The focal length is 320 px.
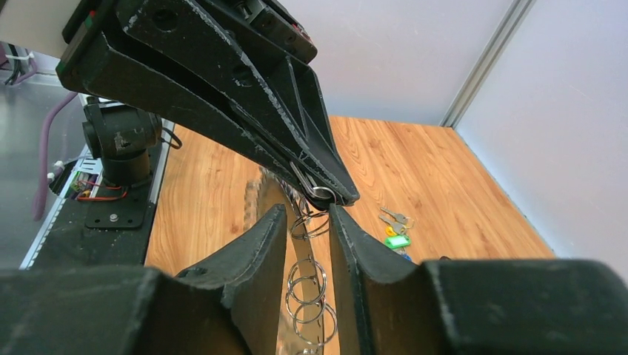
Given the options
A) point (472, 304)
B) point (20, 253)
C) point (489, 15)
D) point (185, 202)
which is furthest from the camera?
point (489, 15)

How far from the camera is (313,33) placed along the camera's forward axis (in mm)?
686

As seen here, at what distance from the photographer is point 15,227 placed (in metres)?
0.404

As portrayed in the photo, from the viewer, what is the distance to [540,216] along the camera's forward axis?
653 mm

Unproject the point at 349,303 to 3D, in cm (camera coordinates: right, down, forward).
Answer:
(1.0, 3.3, 8.1)

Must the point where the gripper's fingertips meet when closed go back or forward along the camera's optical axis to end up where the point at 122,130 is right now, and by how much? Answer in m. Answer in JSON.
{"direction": "forward", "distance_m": 0.244}

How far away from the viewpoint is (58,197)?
0.447m

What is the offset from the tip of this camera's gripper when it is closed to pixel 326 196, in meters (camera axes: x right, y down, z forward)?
(0.014, -0.008, 0.001)

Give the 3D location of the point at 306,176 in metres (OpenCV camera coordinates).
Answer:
(-0.002, 0.000, 0.148)

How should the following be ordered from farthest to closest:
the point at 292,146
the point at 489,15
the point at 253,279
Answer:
the point at 489,15 > the point at 292,146 > the point at 253,279

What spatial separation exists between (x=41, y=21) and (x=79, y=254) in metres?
0.377

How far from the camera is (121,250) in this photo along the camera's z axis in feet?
1.354

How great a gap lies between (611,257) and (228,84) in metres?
0.702

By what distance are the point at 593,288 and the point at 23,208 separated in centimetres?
57.2

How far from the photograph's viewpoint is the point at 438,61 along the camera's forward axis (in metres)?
0.784

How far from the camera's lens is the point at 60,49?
117mm

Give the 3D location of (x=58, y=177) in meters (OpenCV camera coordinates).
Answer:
(-0.380, 0.002, 0.472)

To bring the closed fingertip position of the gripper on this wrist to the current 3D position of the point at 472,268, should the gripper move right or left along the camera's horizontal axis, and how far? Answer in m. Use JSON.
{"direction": "right", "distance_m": 0.023}

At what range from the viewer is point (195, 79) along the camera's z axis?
12.6 centimetres

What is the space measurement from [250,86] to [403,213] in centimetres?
51.4

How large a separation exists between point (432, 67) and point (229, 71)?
788 millimetres

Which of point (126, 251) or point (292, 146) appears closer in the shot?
point (292, 146)

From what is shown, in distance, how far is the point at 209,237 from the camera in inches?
18.10

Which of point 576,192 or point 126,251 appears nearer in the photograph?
point 126,251

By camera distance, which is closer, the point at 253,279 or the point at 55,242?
the point at 253,279

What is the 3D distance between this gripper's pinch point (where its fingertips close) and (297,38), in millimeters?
88

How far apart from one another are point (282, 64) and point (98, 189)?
0.434 m
